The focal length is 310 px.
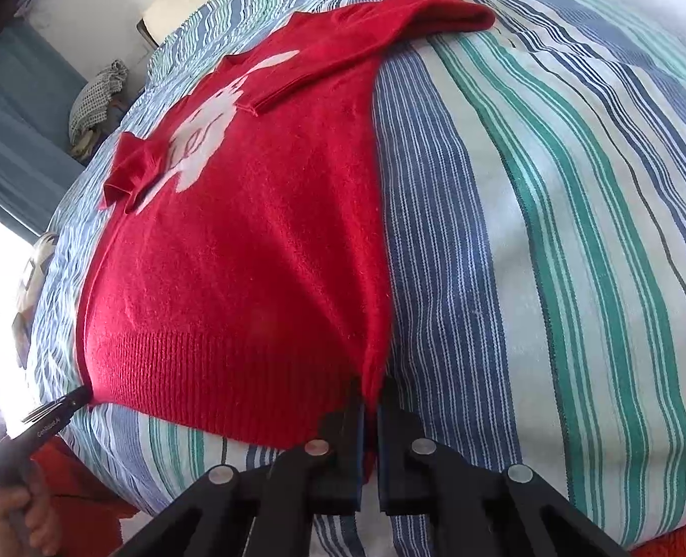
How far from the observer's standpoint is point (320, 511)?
5.8cm

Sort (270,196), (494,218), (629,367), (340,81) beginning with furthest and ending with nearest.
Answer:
(340,81) > (270,196) > (494,218) > (629,367)

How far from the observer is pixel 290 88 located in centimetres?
19.2

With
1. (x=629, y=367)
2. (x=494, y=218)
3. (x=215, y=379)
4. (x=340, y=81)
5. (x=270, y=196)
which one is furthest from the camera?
(x=340, y=81)

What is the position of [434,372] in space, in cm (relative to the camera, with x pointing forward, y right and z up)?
(9.1, 2.9, -2.9)

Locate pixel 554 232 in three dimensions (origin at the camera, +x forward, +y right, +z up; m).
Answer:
(0.089, 0.073, 0.018)

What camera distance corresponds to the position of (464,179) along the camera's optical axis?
11.3 cm

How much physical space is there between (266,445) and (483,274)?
10.2 cm

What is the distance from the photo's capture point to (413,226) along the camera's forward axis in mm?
114

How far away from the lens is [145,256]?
0.184 m

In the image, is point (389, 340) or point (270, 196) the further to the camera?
point (270, 196)

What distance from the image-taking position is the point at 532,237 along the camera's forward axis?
0.302 ft

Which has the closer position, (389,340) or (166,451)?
(389,340)

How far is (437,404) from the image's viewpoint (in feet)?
0.285

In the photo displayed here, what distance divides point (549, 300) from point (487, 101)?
0.365ft

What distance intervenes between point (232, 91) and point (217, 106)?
1.04 inches

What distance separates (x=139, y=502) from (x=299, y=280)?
199 mm

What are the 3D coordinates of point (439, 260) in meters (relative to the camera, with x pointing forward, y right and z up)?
(0.104, 0.034, 0.007)

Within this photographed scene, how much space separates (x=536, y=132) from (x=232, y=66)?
0.423m

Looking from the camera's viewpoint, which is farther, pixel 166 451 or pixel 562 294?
pixel 166 451

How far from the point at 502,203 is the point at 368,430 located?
0.305ft

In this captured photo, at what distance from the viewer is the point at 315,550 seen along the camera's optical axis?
8.7 centimetres

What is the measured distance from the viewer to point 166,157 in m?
0.273
